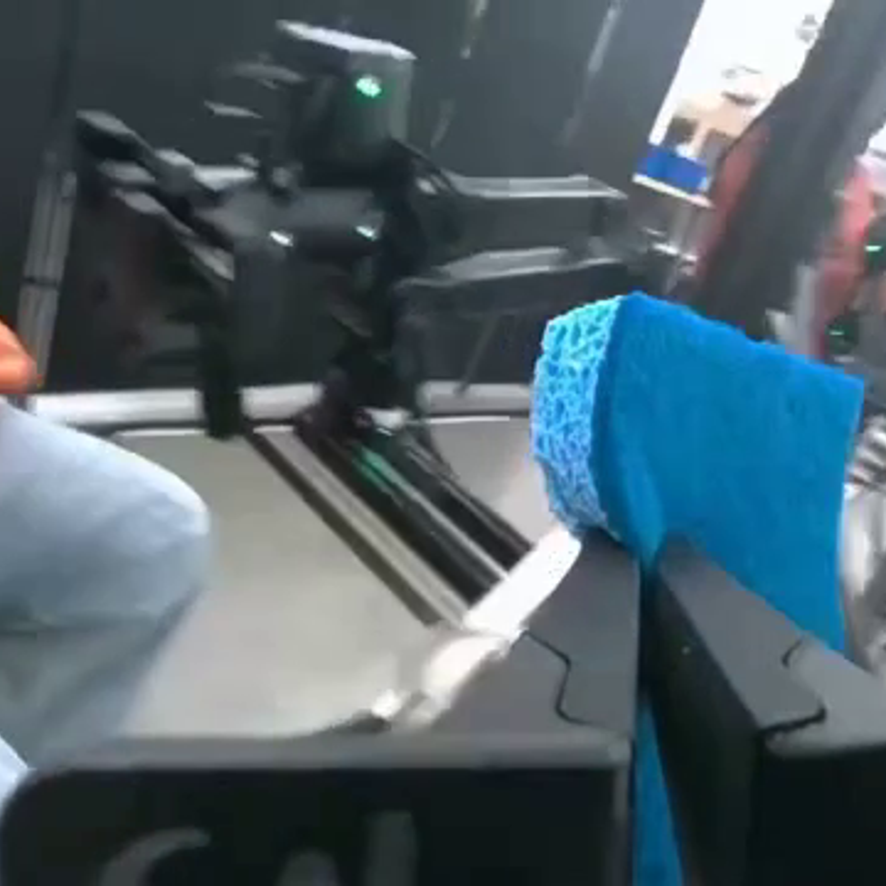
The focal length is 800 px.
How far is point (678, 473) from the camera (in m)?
0.103
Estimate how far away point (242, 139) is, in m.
0.453
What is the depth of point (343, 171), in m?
0.468
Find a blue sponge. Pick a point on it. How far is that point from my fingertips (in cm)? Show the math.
Where the fingertips would meet: pixel (622, 573), depth ~ 10.9 cm
Blue sponge: pixel (692, 427), depth ~ 10.4 cm
Ahead = object depth - fingertip depth = 10.4 - 10.9 = -0.5 cm
Right of the fingertips ~ 0.9 cm
Down from the fingertips ~ -2.0 cm
Straight-line distance = sqrt(ahead**2 + right**2 + down**2) = sqrt((-0.5)**2 + 0.9**2 + (-2.0)**2) = 2.2 cm
